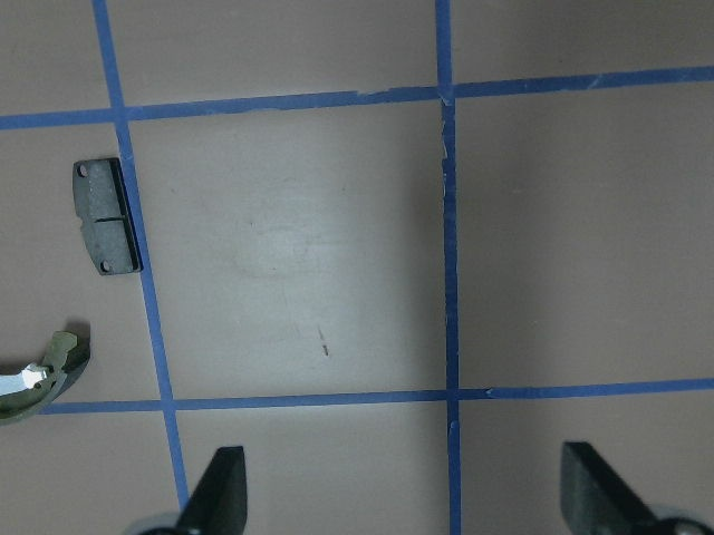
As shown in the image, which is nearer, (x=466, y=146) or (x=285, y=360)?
(x=466, y=146)

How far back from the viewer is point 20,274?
420mm

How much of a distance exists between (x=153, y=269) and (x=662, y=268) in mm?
398

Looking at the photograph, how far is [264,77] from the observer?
0.373m

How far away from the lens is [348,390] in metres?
0.435

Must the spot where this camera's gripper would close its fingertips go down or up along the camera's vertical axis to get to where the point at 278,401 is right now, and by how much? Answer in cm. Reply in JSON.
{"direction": "down", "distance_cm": 5.5}

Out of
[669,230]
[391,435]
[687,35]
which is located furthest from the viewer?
[391,435]

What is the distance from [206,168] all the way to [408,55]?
6.69 inches

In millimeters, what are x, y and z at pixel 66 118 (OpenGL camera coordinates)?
(-219, 113, -386)

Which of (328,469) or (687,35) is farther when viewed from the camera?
(328,469)

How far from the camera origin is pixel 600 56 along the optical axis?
0.360 meters

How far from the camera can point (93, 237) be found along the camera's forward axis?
0.403m

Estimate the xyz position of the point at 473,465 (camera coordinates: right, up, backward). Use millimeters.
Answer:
(98, -170, -448)

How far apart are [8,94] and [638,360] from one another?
52.9cm

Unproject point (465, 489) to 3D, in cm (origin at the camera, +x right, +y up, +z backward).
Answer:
(9.3, -19.4, -45.5)

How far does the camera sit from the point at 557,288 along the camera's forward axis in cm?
40.5

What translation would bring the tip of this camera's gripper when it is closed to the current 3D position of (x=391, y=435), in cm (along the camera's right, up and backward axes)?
(1.4, -8.5, -28.3)

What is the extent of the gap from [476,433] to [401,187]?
21.8cm

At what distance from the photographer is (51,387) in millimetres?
422

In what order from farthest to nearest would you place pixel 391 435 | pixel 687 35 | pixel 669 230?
pixel 391 435
pixel 669 230
pixel 687 35

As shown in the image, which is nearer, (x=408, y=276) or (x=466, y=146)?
(x=466, y=146)

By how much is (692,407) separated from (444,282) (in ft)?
0.766

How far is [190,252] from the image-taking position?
1.341ft

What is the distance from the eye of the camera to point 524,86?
1.204ft

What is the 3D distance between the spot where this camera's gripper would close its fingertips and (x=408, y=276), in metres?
0.253

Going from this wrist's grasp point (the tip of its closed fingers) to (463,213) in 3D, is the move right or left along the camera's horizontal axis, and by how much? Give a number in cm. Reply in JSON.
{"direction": "right", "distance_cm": 6.6}
